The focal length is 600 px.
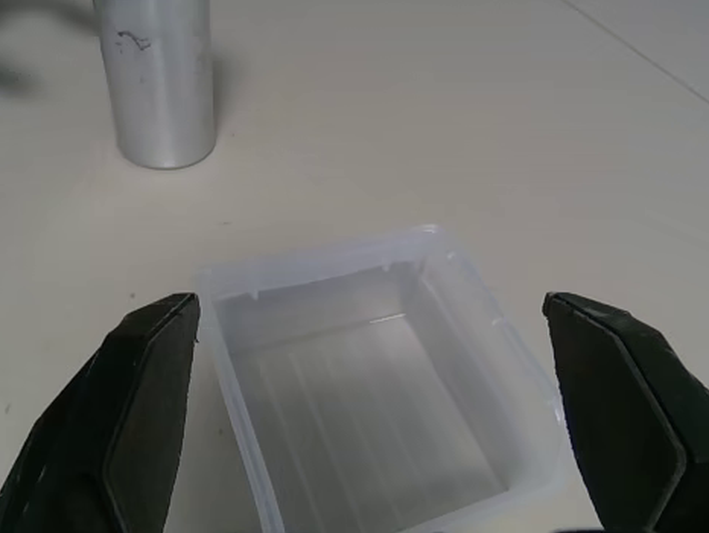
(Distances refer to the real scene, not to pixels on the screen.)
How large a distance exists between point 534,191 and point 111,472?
0.31 m

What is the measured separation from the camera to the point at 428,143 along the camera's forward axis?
361 millimetres

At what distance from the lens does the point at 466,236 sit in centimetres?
30.9

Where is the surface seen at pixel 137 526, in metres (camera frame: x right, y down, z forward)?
(-0.031, 0.037, 0.082)

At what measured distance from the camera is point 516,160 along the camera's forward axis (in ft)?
1.19

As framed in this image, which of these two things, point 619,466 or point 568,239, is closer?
point 619,466

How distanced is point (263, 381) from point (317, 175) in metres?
0.13

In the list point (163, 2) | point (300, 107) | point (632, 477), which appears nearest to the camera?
point (632, 477)

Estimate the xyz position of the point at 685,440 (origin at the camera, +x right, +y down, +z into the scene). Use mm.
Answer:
(43, 23, 79)

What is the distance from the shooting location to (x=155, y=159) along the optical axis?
30.3cm

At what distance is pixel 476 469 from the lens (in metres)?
0.22

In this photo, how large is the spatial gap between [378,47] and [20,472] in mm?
416

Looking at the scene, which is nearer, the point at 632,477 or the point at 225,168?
the point at 632,477

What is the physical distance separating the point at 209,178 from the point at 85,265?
0.08 meters

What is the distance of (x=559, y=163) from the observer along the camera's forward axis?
365mm

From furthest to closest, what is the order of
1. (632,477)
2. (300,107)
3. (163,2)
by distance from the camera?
(300,107), (163,2), (632,477)

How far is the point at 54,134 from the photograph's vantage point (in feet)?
1.04

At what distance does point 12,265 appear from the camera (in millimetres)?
246

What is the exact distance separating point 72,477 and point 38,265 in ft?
0.68

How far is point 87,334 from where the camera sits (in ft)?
0.75

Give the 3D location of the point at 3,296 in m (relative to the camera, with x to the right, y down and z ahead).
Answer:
(-0.143, 0.012, 0.235)

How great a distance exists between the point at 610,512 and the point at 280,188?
0.800ft

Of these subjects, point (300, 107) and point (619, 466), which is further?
point (300, 107)
